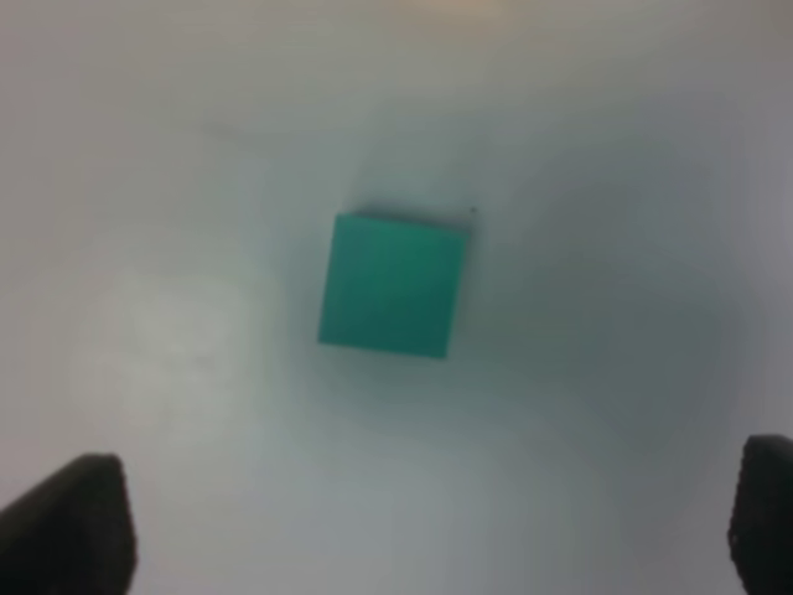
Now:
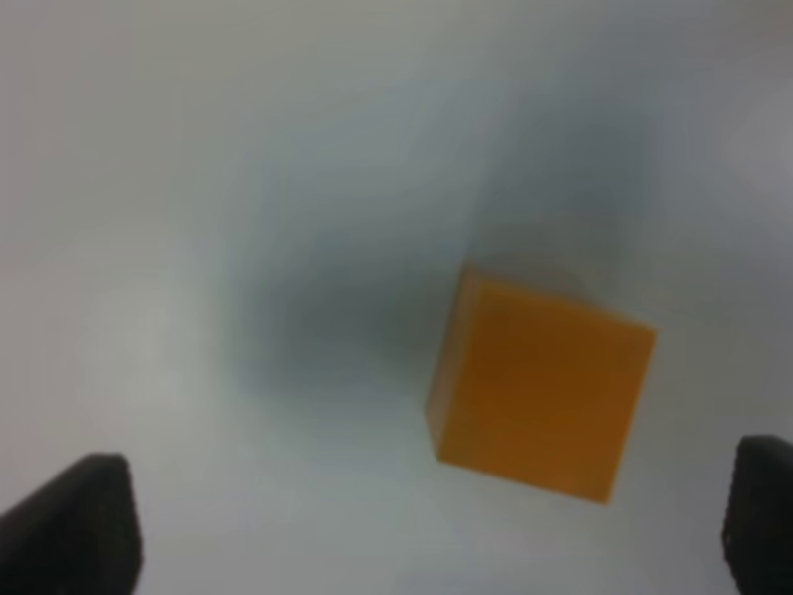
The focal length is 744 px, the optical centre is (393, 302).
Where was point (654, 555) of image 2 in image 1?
[576, 74]
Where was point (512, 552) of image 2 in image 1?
[467, 72]
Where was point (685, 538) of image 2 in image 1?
[599, 59]
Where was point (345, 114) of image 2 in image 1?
out of view
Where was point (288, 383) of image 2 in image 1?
out of view
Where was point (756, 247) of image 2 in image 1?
out of view
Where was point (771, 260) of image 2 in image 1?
out of view
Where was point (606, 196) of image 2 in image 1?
out of view
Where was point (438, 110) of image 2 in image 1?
out of view
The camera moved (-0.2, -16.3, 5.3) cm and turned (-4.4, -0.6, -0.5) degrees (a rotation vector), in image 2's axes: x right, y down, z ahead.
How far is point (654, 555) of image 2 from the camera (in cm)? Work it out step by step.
Match in image 1: (576, 74)
Lens distortion: small
With the camera's turn undone = (576, 74) rotated by (4.4, 0.6, 0.5) degrees = (592, 11)
Disparity in y = 11 − 555 = -544 px
Pixels from centre = 11 − 302 = -291 px
Depth = (focal length × move down − pixels from centre × move ahead) ÷ disparity = (744 × (-16.3) − (-291) × 5.3) ÷ (-544) = (-12127.2 − (-1542.3)) ÷ (-544) = -10584.9 ÷ (-544) = 19.5 cm
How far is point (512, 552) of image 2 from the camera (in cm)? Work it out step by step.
Match in image 1: (467, 72)
Lens distortion: small
With the camera's turn undone = (467, 72) rotated by (4.4, 0.6, 0.5) degrees = (479, 8)
Disparity in y = 8 − 552 = -544 px
Pixels from centre = 8 − 302 = -294 px
Depth = (focal length × move down − pixels from centre × move ahead) ÷ disparity = (744 × (-16.3) − (-294) × 5.3) ÷ (-544) = (-12127.2 − (-1558.2)) ÷ (-544) = -10569 ÷ (-544) = 19.4 cm
